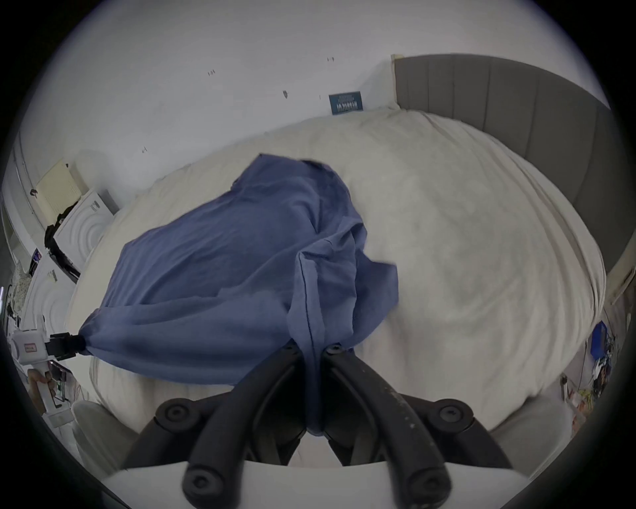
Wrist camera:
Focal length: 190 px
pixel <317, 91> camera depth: 74.7 cm
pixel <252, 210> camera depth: 28.8 cm
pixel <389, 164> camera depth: 31.3 cm
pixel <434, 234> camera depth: 20.2 cm
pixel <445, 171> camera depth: 26.9 cm
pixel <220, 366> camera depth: 13.9 cm
